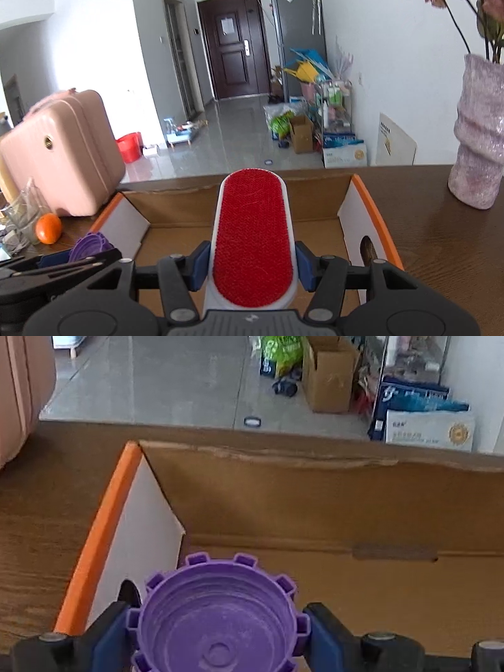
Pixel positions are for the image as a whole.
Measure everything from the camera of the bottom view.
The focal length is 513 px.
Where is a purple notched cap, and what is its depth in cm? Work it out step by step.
Location: (219, 646)
Edge pixels: (134, 634), (304, 641)
Size in the image = sqrt((304 - 134)**2 + (641 - 634)**2) = 170 px
Physical size ~ 4.6 cm
Depth = focal length * physical size / size in the image = 513 * 4.6 / 170 = 13.9 cm
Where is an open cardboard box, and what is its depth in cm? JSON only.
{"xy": [291, 471], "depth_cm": 28.2}
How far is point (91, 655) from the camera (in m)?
0.105
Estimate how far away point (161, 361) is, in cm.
258.4
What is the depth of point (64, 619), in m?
0.173
